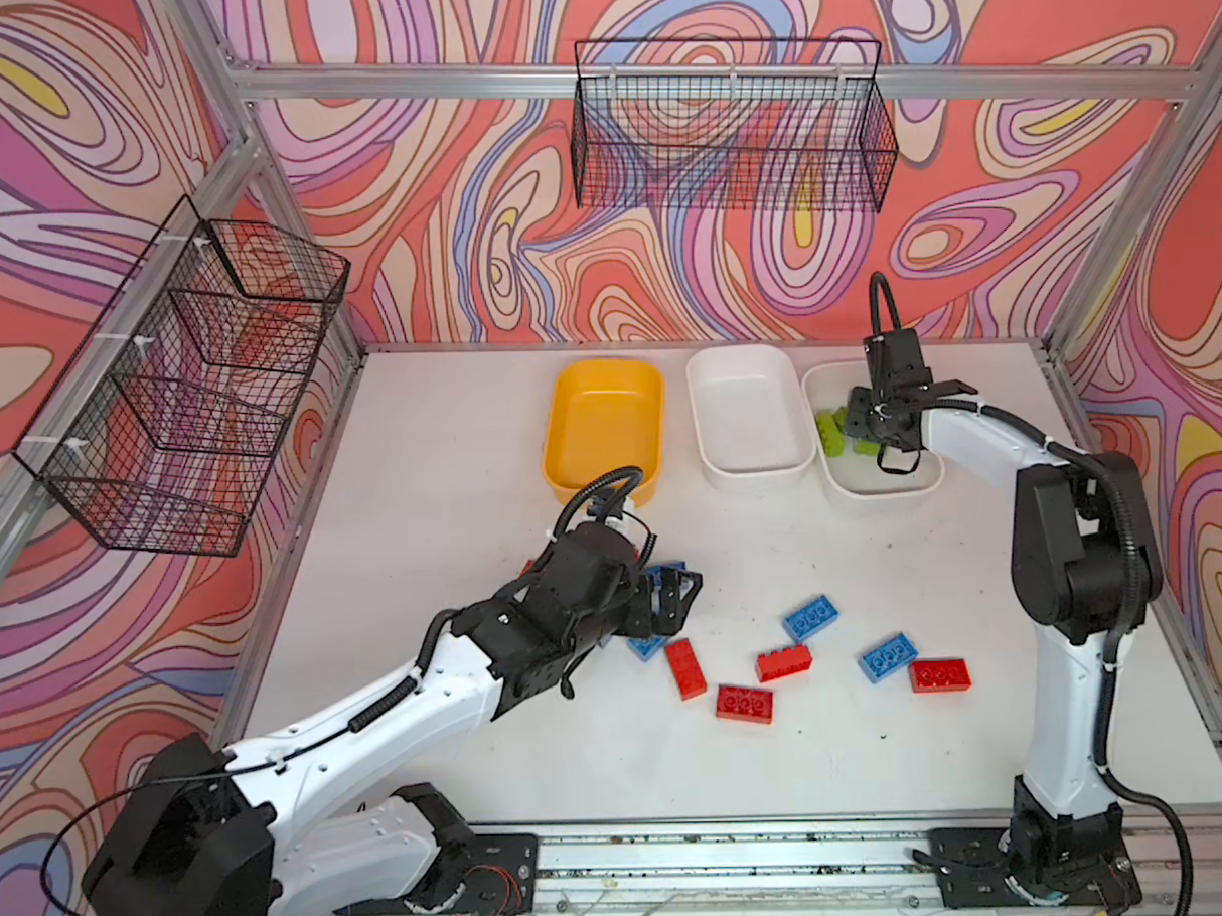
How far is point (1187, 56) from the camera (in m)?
0.930
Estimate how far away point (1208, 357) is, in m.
0.926
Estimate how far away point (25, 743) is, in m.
0.634
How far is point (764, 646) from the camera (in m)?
0.906
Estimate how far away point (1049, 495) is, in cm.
57.5
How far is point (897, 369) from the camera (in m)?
0.839
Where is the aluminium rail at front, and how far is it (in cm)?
(692, 903), 73.6 cm
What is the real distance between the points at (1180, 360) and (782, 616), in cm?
63.4
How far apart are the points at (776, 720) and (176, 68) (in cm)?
102.1
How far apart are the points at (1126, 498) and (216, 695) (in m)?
1.011
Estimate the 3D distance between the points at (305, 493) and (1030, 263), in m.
1.180
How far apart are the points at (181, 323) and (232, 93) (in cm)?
32.4
